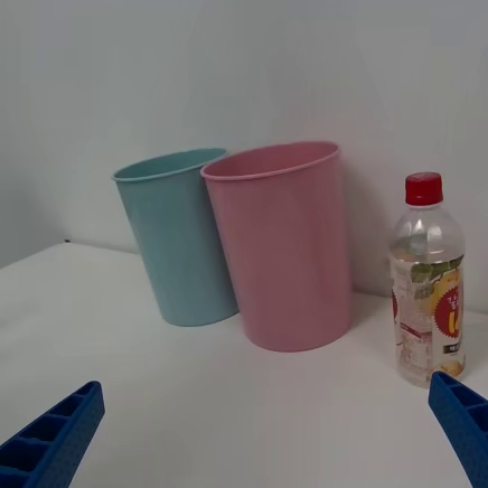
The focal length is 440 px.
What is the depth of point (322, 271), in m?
0.50
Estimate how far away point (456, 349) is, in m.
0.42
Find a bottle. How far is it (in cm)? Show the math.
Pixel: (428, 290)
Edge pixels: (392, 280), (462, 280)
Apparent span = 462 - 392 = 70 px
Real span ≈ 6.2 cm
Distance = focal length × real span / apparent span = 440 × 6.2 / 70 = 39.0 cm
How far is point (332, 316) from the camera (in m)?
0.53
